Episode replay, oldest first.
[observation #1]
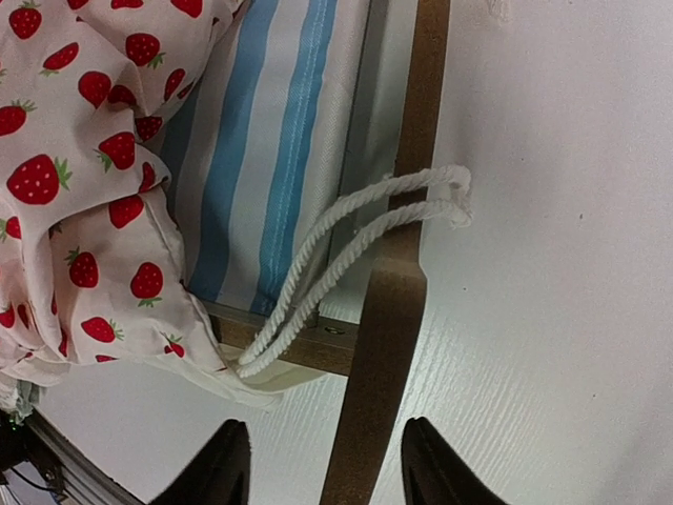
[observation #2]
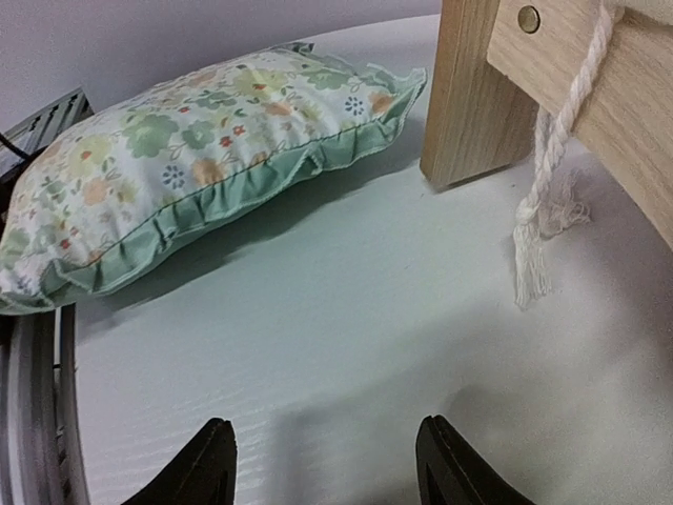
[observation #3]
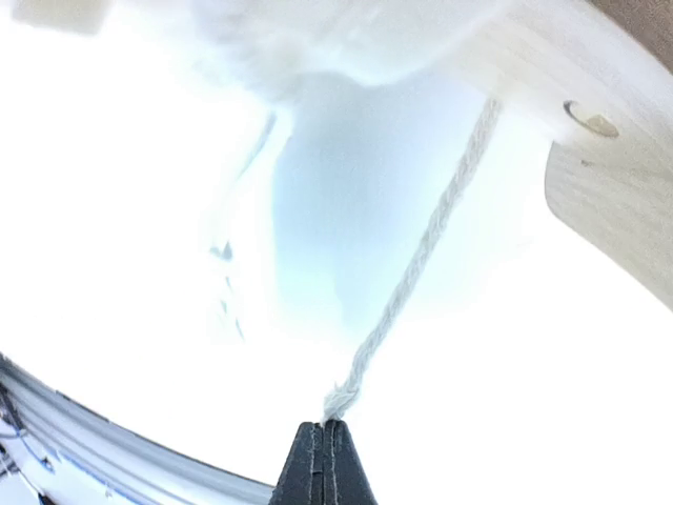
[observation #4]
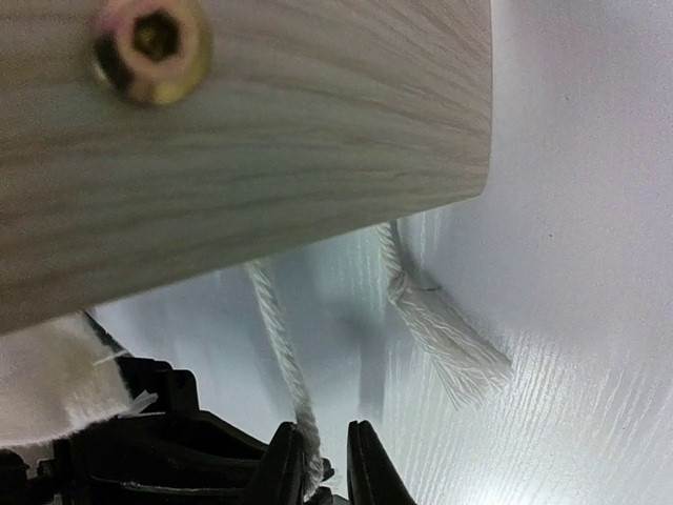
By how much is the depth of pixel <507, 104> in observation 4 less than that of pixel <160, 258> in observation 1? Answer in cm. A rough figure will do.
5
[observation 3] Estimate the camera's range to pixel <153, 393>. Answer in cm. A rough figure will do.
18
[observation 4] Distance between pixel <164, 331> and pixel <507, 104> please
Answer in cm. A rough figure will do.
29
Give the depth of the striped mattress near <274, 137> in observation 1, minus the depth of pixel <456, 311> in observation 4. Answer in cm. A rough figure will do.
5
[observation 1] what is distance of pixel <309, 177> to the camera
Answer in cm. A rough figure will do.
17
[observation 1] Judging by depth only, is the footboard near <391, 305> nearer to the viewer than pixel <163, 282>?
yes
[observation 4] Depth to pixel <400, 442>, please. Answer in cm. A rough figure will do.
15
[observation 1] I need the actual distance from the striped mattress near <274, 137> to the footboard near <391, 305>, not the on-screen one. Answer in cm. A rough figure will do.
11
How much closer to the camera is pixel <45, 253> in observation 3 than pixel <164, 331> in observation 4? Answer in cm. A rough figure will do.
10
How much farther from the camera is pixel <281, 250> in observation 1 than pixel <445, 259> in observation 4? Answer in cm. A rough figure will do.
6
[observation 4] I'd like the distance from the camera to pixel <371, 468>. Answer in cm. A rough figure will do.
7
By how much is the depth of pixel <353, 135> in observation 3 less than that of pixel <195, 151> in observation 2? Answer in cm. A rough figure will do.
4
